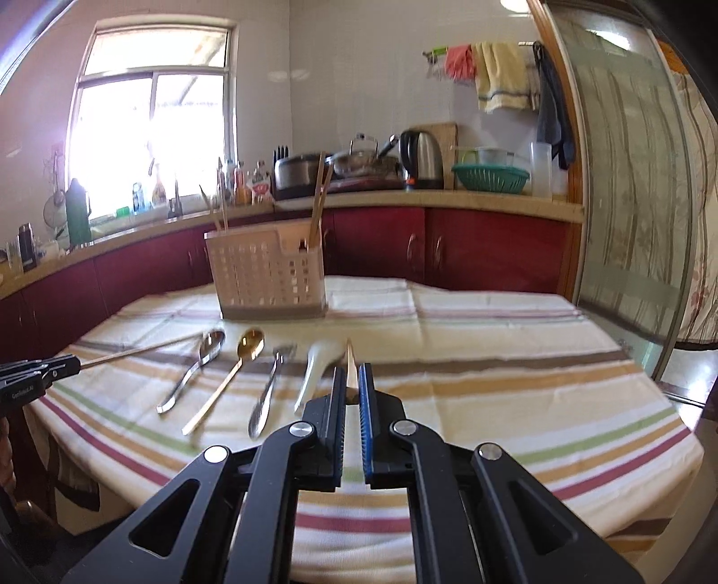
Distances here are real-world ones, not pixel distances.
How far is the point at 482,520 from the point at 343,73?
1889 mm

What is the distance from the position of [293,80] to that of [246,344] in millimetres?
2088

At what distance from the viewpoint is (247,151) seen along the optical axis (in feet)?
4.884

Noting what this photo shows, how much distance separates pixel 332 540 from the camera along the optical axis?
123mm

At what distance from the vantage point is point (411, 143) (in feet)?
2.539

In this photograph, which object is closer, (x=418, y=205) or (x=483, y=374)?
(x=483, y=374)

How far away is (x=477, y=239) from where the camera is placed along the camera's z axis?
62.5cm

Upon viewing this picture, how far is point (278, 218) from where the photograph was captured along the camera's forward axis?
112.5 cm

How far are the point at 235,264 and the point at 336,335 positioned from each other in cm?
18.8

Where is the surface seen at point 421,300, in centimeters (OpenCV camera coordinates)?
(12.2, -1.2, 46.3)

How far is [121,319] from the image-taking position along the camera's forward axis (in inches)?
18.25

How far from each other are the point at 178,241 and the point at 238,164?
0.761m

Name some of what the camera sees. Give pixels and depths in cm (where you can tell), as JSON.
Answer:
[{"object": "glass sliding door", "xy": [628, 202]}, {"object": "pink perforated utensil caddy", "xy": [265, 274], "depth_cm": 39.3}, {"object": "fork", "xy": [272, 382], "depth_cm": 27.6}, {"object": "gold spoon", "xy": [234, 373], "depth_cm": 29.2}, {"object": "striped cloth", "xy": [494, 382], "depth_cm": 25.0}, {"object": "silver spoon", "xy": [198, 364], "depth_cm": 30.6}]

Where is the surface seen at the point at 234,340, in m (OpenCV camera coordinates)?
(-0.166, 0.046, 0.368)

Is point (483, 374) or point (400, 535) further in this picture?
point (483, 374)

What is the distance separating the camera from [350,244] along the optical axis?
0.904 meters

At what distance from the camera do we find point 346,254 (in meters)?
0.930

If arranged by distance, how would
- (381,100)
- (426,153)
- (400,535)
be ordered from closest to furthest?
1. (400,535)
2. (426,153)
3. (381,100)
